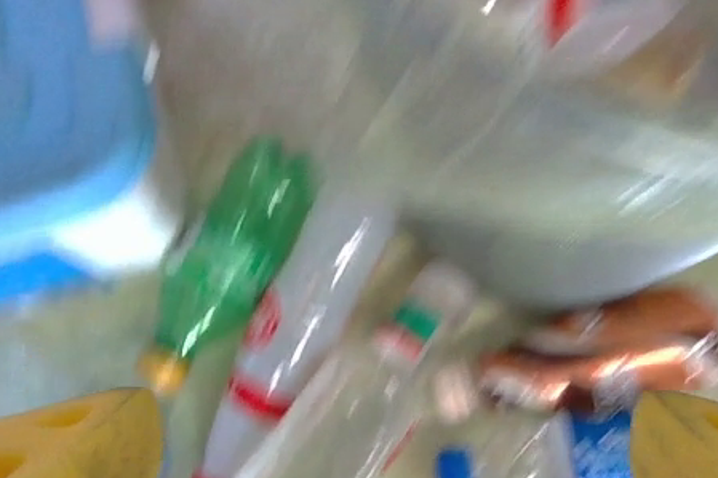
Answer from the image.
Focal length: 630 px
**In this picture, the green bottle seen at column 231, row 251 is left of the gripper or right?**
left

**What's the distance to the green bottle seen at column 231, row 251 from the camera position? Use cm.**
36.7 cm

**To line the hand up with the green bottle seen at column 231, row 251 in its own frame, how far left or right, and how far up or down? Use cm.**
left by 9.7 cm and down by 14.0 cm

